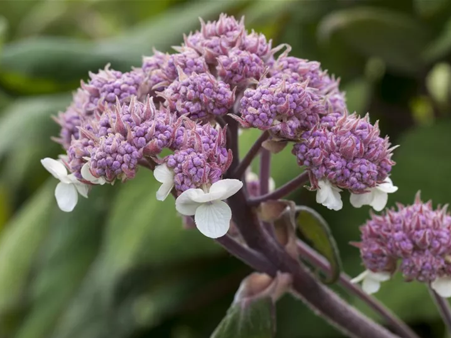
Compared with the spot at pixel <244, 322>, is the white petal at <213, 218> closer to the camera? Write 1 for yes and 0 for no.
1
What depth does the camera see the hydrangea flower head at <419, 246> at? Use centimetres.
Maybe 44.5 cm.
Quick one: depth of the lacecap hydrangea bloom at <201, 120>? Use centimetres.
Approximately 41.5 cm.
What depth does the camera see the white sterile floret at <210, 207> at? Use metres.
Looks like 0.390 m.
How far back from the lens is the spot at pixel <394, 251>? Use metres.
It's 0.447 m away.
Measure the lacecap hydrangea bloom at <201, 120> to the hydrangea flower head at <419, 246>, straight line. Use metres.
About 0.111 m.
